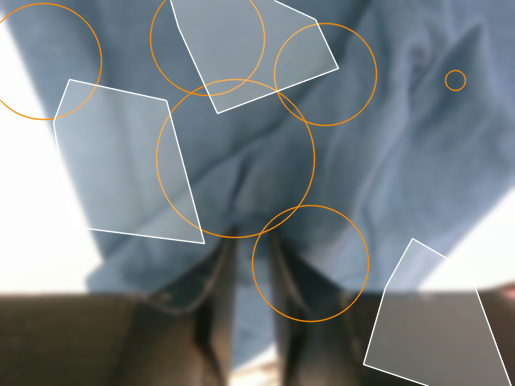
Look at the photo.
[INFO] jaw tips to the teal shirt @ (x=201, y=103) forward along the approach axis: 1.5 cm.
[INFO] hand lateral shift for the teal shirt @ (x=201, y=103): Left 1.7 cm.
